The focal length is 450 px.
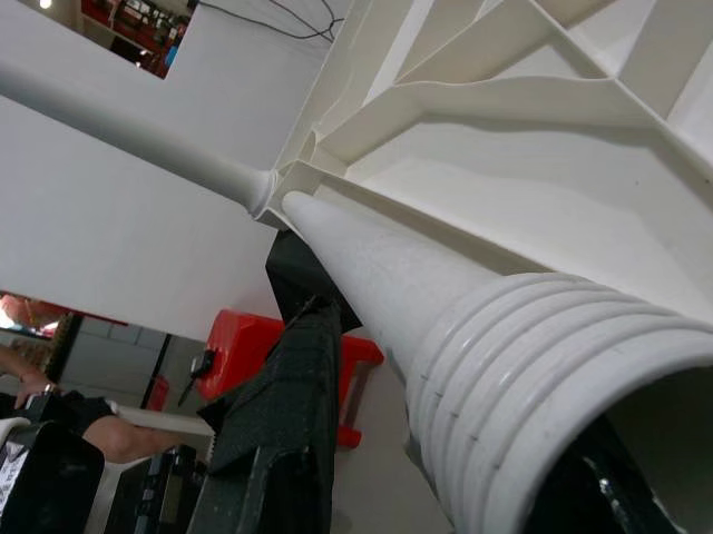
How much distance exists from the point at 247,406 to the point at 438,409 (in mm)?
29

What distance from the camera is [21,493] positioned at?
166mm

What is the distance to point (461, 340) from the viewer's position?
6.5 cm

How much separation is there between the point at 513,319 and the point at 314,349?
0.03 metres

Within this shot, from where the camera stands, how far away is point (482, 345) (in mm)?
64

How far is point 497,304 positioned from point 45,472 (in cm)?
19.7

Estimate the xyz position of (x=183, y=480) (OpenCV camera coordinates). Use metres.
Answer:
(-0.083, 0.102, 0.212)

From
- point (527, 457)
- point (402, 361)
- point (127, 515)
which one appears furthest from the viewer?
point (127, 515)

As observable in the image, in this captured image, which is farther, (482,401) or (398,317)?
(398,317)

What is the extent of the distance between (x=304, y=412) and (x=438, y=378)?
0.02 meters

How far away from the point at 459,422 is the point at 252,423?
0.098 ft

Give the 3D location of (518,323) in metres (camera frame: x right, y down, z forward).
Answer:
(0.023, 0.008, 0.064)

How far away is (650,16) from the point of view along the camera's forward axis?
0.14 meters

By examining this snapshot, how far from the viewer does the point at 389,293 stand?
0.10 metres

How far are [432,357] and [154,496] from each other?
7.23 inches

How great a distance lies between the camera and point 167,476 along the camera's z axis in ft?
0.67

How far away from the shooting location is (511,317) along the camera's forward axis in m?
0.07

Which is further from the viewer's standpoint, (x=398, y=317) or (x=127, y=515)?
(x=127, y=515)

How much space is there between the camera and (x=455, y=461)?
0.208 feet

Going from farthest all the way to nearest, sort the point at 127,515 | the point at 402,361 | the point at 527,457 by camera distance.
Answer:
the point at 127,515
the point at 402,361
the point at 527,457

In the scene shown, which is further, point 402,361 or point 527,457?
point 402,361

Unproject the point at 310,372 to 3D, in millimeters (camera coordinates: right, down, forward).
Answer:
(-8, 17, 72)

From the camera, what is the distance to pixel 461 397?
0.06 m
